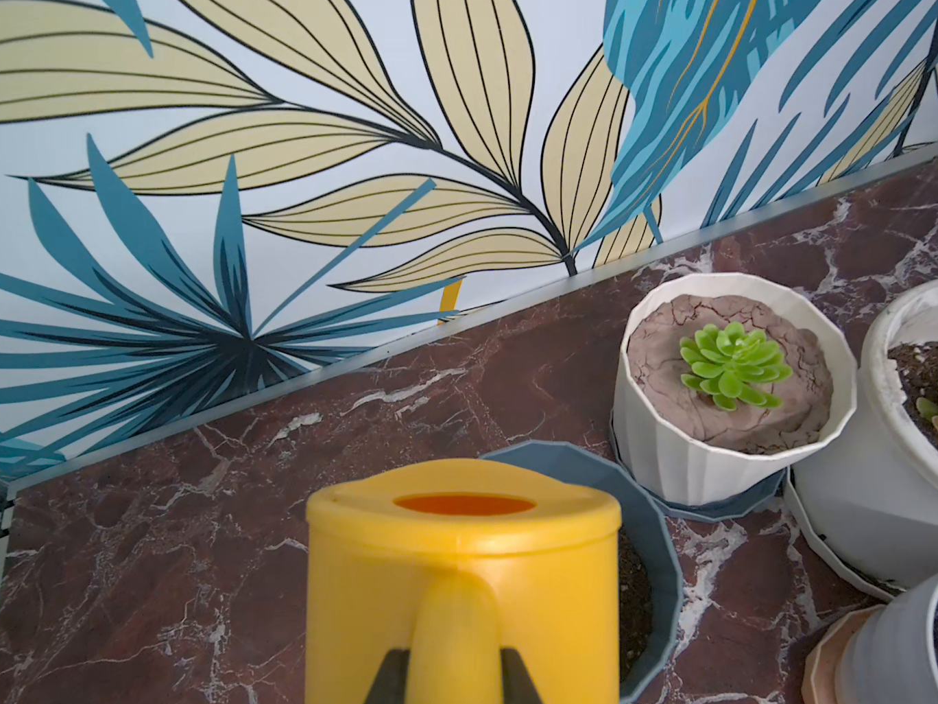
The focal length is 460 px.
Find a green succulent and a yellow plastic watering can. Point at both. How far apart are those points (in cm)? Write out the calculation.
Green succulent: pixel (731, 359), depth ≈ 31.3 cm
Yellow plastic watering can: pixel (461, 645), depth ≈ 7.8 cm
Difference across the image ≈ 20.1 cm
Depth difference = 31.3 - 7.8 = 23.5 cm
Total distance = √(difference across the image² + depth difference²) = √(20.1² + 23.5²) = 30.9 cm
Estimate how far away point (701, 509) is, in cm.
35.9
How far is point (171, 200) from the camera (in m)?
0.343
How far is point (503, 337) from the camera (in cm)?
46.5
